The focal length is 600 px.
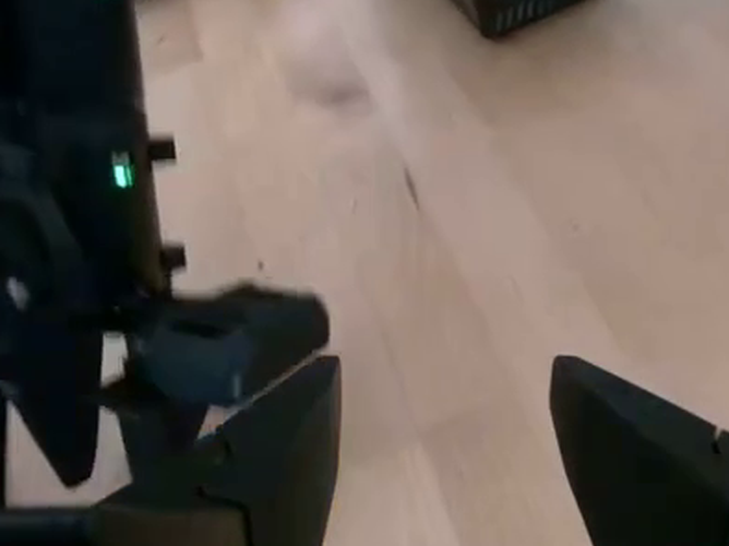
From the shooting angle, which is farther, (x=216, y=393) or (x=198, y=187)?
(x=198, y=187)

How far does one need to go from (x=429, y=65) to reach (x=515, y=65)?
5.3 cm

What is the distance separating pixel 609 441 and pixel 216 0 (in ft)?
1.52

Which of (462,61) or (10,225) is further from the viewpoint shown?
(462,61)

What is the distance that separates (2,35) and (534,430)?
8.79 inches

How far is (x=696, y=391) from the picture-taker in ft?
0.77

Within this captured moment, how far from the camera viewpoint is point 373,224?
1.034ft

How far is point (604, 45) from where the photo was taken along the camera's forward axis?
343 mm

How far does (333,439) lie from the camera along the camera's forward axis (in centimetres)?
9.4

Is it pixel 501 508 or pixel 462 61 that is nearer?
pixel 501 508

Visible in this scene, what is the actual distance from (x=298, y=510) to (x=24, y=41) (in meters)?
0.16

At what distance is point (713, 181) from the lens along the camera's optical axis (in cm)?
28.1

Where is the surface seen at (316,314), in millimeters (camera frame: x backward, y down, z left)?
(-199, 14, 16)

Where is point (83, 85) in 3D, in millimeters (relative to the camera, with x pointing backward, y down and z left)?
(-182, -55, 83)

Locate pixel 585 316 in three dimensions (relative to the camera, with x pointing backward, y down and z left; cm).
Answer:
(-26.1, 1.9, -9.9)

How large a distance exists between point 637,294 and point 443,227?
0.10 m

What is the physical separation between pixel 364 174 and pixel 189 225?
0.339ft

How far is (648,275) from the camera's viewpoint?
264 mm

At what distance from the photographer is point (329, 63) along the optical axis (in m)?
0.39

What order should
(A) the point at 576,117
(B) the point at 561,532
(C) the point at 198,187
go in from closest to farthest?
(B) the point at 561,532, (A) the point at 576,117, (C) the point at 198,187

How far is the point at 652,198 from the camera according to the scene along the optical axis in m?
0.28

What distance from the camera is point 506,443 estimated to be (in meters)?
0.24

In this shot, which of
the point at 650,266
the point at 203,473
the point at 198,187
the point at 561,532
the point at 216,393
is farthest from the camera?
the point at 198,187
